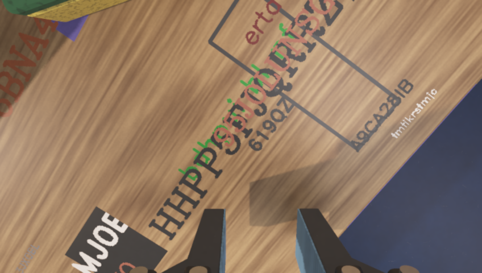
The axial distance from the jaws to point 204,101 is 0.014 metres.
Only counting the approach direction, point 429,129 is forward of the fingertip plane by 0.009 metres.
The sideways correction needed to align the end effector with point 204,101 is 0.022 metres to the left.
